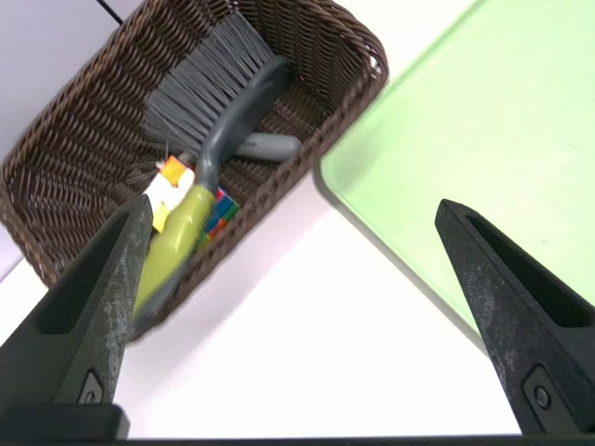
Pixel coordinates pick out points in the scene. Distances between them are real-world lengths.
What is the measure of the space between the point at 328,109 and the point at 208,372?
0.869 feet

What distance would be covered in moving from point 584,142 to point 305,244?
9.30 inches

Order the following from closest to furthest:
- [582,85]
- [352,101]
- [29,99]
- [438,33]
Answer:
1. [352,101]
2. [29,99]
3. [582,85]
4. [438,33]

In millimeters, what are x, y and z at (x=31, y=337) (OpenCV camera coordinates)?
(-49, 21, 69)

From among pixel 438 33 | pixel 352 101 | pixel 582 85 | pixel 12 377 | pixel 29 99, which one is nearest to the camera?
pixel 12 377

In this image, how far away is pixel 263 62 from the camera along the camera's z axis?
13.29 inches

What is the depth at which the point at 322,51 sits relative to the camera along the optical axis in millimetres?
319

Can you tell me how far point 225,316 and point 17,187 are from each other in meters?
0.21

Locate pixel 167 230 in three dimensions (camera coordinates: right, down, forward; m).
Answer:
(-0.089, 0.005, 0.266)

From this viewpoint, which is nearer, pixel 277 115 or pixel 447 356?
pixel 447 356

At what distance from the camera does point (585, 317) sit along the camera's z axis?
8.3 centimetres

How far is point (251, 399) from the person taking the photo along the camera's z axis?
13.72 inches

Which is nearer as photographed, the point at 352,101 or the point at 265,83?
the point at 352,101

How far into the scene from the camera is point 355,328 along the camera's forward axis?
13.49 inches

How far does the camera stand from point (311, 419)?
336 mm

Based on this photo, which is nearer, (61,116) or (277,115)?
(61,116)

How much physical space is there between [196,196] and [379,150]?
17.4cm

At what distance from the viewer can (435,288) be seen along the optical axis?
12.91 inches

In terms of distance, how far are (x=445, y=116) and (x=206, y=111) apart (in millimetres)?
205

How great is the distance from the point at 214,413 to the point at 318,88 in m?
0.31

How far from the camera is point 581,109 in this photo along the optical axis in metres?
0.34

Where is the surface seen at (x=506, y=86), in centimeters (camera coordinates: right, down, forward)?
(17.7, -11.6, 35.3)

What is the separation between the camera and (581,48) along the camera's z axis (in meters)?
0.35
